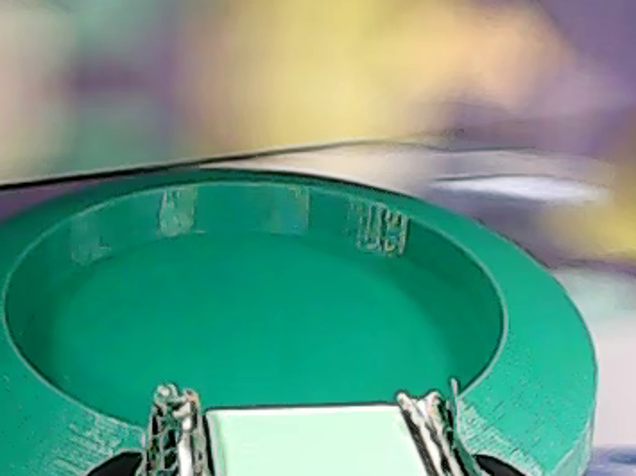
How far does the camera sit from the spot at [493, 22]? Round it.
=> 36 centimetres
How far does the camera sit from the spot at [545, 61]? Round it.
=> 37 centimetres
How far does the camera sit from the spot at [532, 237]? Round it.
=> 40 centimetres
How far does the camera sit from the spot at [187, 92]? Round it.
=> 33 centimetres
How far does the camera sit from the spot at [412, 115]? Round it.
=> 36 centimetres
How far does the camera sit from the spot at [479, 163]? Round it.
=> 38 centimetres
